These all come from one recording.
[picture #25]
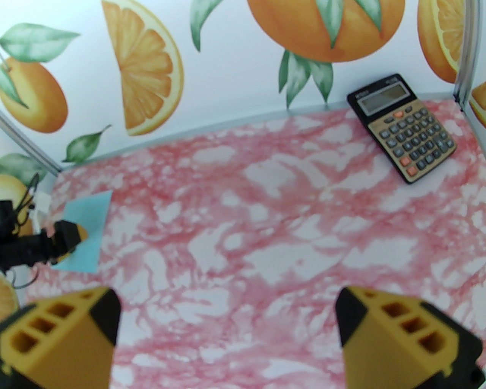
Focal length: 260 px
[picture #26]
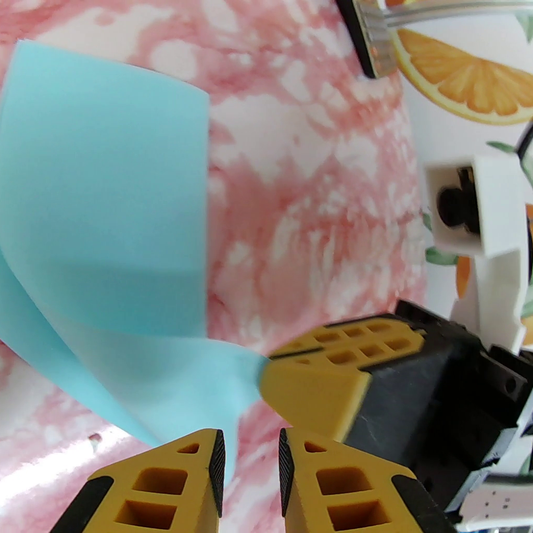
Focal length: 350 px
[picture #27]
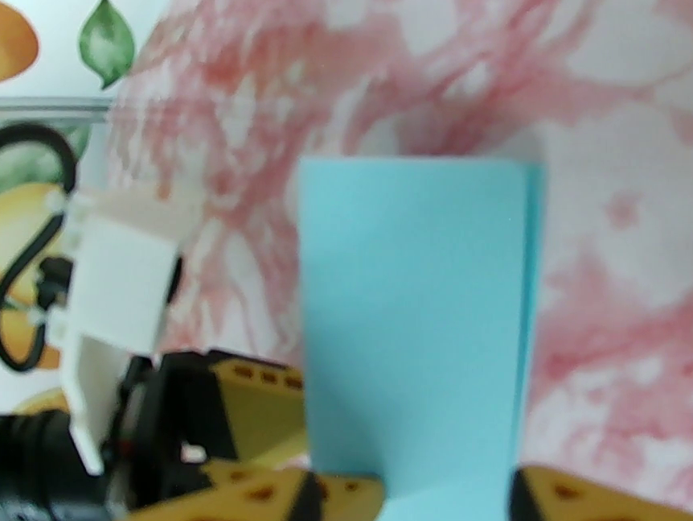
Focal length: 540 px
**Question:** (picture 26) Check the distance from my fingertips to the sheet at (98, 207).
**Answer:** 89mm.

